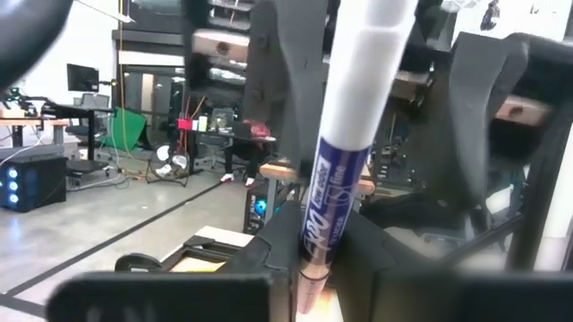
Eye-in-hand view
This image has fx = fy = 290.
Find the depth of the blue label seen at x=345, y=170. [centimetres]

About 6.0 centimetres.

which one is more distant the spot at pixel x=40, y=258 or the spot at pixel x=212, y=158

The spot at pixel x=212, y=158.

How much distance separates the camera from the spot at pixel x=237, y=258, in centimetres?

About 6.4 centimetres.

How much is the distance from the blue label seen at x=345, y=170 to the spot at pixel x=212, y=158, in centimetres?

About 504.2 centimetres.

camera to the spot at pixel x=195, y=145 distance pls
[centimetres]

About 449.5 centimetres.

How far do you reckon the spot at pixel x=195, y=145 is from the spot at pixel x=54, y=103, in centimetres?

About 178.4 centimetres.

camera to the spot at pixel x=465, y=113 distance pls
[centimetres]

About 9.6 centimetres.

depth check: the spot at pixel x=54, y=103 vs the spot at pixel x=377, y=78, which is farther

The spot at pixel x=54, y=103.

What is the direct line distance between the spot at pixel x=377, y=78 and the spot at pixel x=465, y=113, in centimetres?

About 6.7 centimetres.

